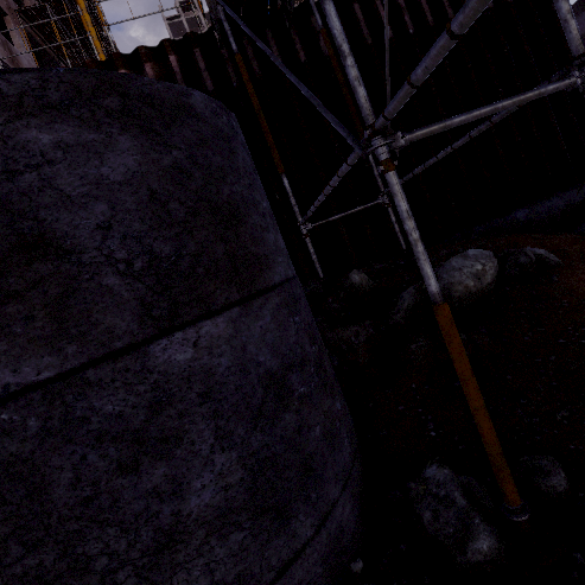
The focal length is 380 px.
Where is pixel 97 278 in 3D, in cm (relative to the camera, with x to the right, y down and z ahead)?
(-98, -8, 199)

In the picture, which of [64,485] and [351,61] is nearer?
[64,485]

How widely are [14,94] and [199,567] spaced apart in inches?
101

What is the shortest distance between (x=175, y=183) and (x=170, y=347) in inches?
38.0

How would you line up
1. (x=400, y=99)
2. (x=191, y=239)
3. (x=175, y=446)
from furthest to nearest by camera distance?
(x=191, y=239)
(x=175, y=446)
(x=400, y=99)

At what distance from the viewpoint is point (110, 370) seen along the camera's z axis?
1.98 meters

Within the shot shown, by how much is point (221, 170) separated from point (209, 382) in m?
1.41

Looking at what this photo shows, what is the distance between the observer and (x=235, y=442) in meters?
2.25

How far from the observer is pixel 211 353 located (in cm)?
225

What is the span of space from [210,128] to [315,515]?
2657 millimetres

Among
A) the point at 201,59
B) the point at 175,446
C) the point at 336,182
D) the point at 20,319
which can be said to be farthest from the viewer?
the point at 201,59

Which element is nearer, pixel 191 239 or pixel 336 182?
pixel 191 239

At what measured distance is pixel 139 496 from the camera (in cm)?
201

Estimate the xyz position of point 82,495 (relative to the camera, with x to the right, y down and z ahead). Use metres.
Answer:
(-0.98, 0.95, 1.94)

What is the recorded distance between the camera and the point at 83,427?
194 centimetres

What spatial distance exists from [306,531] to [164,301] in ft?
5.36

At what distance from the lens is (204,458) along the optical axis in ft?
7.04

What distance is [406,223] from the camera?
217cm

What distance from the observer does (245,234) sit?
2.63 metres

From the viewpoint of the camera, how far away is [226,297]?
237 centimetres

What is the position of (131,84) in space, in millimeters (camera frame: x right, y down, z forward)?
(-950, -1235, 2213)

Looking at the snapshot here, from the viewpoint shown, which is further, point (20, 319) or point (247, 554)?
point (247, 554)

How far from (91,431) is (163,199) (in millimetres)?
1251
